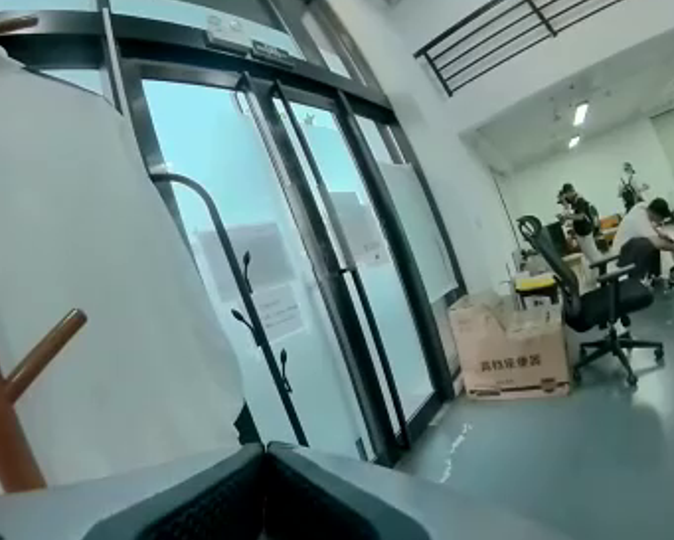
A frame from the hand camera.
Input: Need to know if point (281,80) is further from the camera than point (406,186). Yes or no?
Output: no
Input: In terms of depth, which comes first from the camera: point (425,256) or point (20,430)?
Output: point (20,430)
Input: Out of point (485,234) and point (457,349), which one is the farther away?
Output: point (485,234)
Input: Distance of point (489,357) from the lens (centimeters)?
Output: approx. 197 centimetres
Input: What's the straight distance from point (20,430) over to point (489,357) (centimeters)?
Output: approx. 230 centimetres
